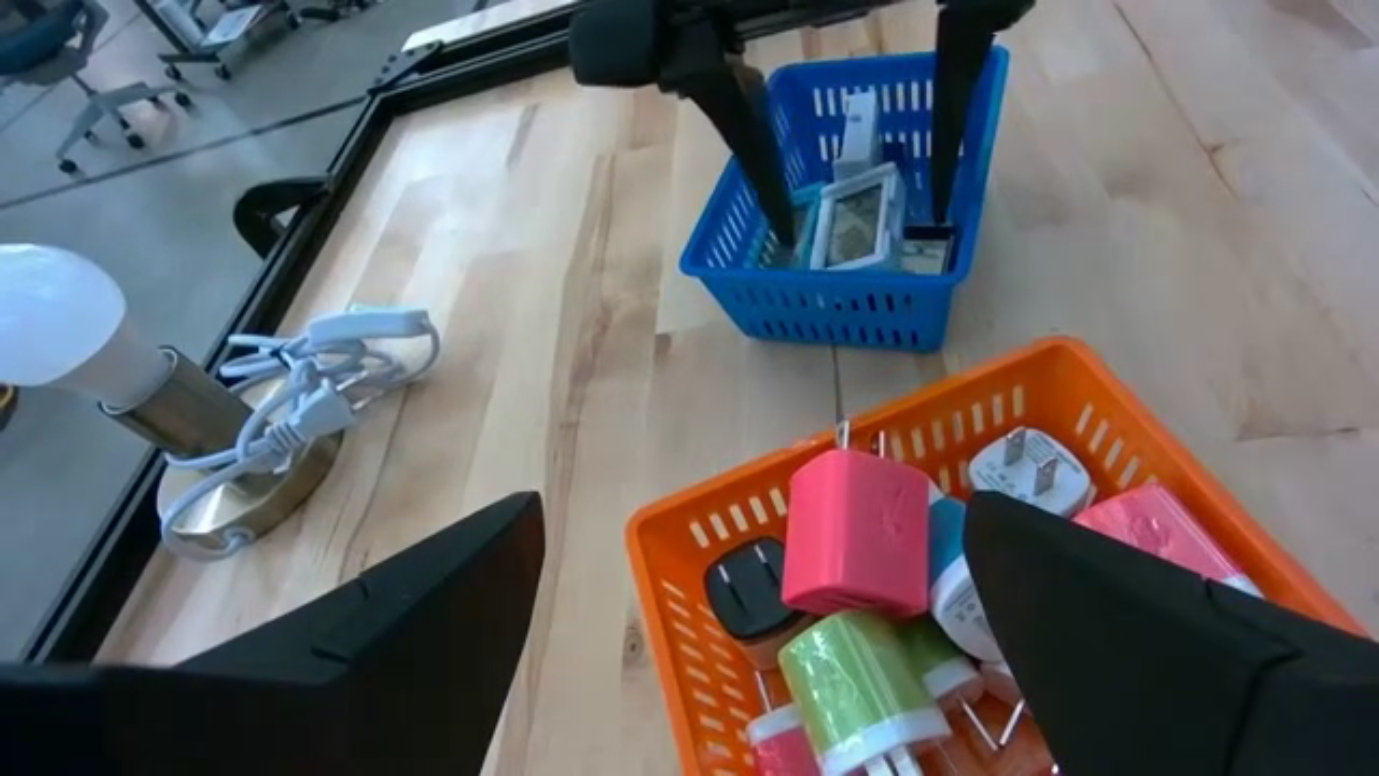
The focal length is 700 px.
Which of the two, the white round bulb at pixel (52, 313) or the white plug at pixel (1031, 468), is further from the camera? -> white round bulb
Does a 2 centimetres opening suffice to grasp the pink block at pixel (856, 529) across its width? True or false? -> false
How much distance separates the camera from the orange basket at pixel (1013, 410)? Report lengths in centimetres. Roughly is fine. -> 22
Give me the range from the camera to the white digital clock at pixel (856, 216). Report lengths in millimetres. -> 294
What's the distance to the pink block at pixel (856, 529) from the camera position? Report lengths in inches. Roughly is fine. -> 7
